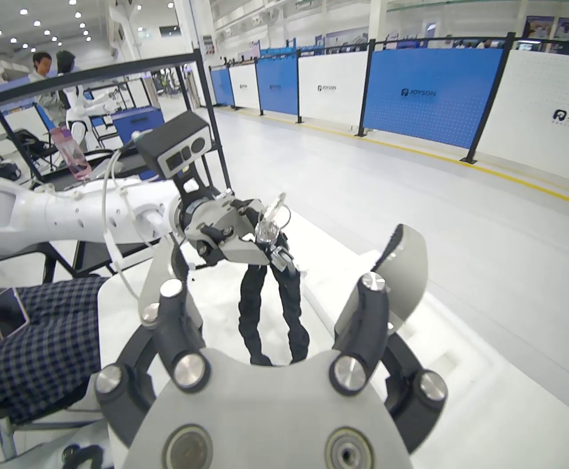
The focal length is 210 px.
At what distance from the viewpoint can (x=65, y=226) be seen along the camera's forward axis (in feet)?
1.118

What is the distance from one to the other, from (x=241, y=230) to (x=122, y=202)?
0.211 metres

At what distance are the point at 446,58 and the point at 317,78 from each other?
208.2 cm

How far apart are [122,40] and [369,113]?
18.919ft

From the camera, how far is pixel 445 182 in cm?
199.3

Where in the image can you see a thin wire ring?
(287, 214)

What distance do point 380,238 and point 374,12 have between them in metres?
3.772

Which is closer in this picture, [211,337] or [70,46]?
[211,337]

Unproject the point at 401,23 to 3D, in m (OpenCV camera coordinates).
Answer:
(2.181, -3.447, 3.240)

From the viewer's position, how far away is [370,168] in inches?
93.63

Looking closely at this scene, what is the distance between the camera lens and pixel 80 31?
426.3 centimetres

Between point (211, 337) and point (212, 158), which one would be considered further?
point (212, 158)

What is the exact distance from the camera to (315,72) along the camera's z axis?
368.2 centimetres

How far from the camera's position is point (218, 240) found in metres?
0.210

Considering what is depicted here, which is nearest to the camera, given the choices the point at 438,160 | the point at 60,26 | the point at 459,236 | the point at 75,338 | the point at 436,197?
the point at 75,338

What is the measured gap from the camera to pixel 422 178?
210.1 centimetres

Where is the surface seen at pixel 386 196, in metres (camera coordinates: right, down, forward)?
(1.019, -0.280, 1.887)

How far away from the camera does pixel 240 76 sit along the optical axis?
5.026m
